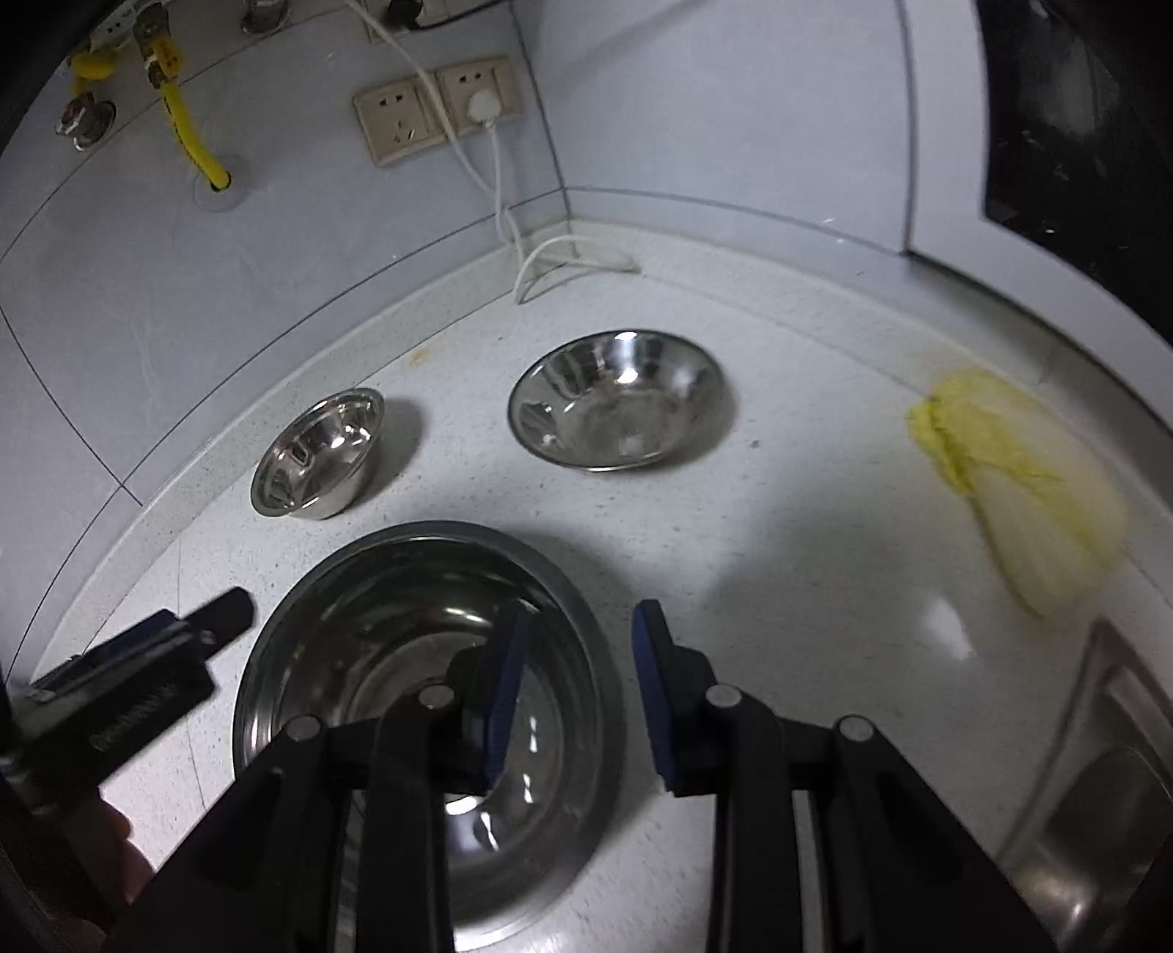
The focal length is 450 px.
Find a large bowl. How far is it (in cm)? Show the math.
Location: (616, 398)
Opposite edges: (508, 413), (723, 386)
Apparent size = √((723 - 508)² + (413 - 386)²) = 217 px
True size ≈ 14.0 cm
Distance from the camera = focal length × true size / apparent size = 450 × 14.0 / 217 = 29.0 cm
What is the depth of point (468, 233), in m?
0.384
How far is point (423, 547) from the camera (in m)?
0.191
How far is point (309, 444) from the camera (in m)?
0.316
